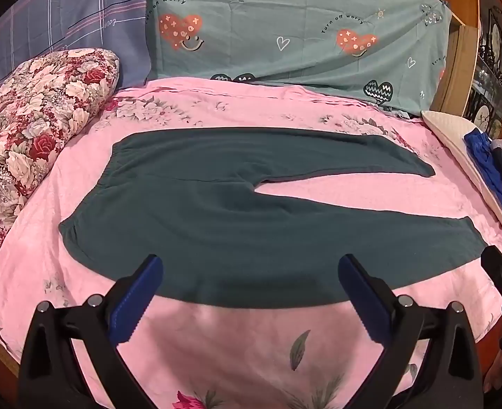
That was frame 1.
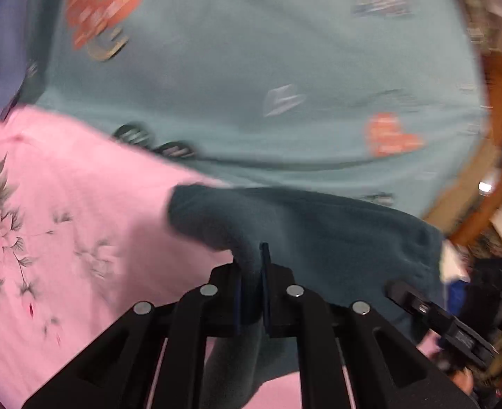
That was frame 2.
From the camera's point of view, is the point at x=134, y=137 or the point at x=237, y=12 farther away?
The point at x=134, y=137 is the farther one.
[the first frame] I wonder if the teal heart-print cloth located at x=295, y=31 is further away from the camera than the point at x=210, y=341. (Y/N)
Y
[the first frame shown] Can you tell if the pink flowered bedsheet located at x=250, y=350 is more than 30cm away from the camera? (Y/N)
N
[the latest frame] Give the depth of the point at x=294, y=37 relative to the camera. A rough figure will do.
That's 23cm.
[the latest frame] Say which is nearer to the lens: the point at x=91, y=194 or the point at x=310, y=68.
Going with the point at x=91, y=194.
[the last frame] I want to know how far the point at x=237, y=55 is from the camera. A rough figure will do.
Maybe 24cm.
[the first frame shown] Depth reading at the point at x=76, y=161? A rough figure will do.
Roughly 31cm from the viewpoint.
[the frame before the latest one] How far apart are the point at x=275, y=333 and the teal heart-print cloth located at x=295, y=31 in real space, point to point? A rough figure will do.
Somewhere around 75cm.
